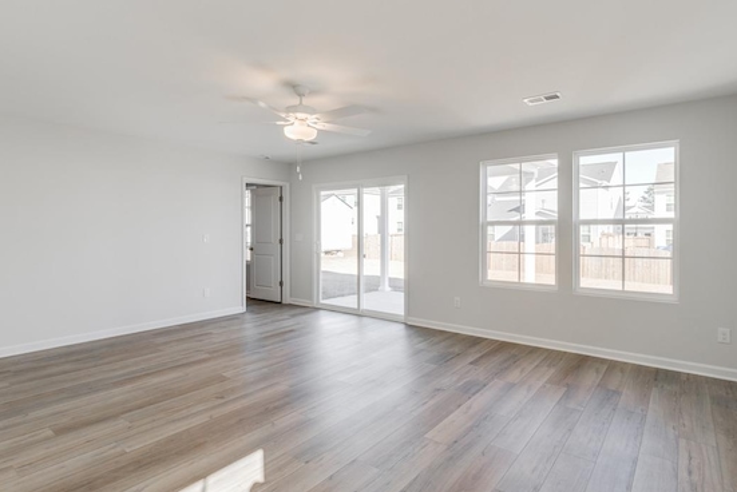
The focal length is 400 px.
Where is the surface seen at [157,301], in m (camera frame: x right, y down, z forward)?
(-2.94, 0.77, 5.60)

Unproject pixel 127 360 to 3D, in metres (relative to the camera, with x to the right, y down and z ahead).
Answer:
(-2.53, 1.20, 4.23)

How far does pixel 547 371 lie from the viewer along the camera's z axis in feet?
12.7

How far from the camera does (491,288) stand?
5.05 meters

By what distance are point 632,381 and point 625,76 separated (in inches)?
103

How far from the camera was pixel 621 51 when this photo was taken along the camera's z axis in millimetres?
2740

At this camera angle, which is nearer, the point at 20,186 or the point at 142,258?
the point at 20,186

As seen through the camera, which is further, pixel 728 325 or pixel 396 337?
pixel 396 337

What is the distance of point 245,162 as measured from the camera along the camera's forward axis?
660 centimetres

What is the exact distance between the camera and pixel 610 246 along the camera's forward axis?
4.27m

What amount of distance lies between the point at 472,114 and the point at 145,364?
426 cm

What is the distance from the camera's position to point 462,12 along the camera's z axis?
2.26 m

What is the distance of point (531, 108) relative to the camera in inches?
159

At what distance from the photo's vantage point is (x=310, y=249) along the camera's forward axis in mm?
7027

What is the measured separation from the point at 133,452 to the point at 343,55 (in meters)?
2.92

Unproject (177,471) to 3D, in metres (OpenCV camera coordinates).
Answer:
(-1.07, 1.26, 2.28)

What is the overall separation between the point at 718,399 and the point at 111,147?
6828mm

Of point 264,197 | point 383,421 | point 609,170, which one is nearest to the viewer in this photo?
point 383,421

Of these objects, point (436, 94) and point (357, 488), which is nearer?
point (357, 488)

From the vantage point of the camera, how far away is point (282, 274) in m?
7.44

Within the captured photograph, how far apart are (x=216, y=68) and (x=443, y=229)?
341 cm

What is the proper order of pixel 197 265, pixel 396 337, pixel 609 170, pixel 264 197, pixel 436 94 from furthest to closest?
pixel 264 197, pixel 197 265, pixel 396 337, pixel 609 170, pixel 436 94

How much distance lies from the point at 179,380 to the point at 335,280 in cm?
357
